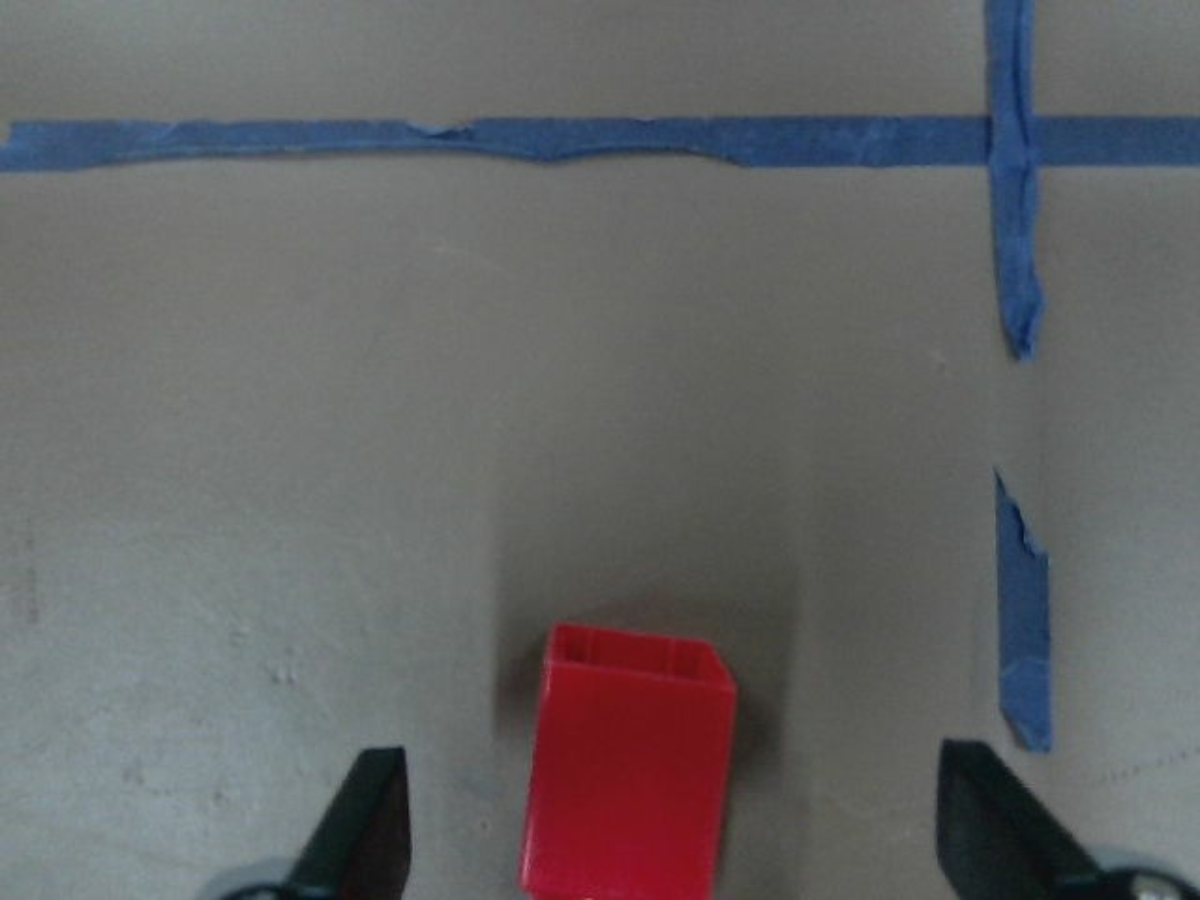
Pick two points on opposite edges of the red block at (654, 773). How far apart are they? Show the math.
True size ~ 3.1 cm
Opposite edges: (532, 759), (726, 782)
Size in pixels = sqrt((726 - 532)**2 + (782 - 759)**2) = 195 px
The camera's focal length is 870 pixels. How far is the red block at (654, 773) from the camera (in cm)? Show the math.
Depth = focal length * true size / size in pixels = 870 * 3.1 / 195 = 13.8 cm
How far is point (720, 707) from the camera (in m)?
0.139
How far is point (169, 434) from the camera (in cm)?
16.8
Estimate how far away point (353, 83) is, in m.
0.169
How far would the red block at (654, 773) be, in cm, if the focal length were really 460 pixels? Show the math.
Depth = focal length * true size / size in pixels = 460 * 3.1 / 195 = 7.3 cm
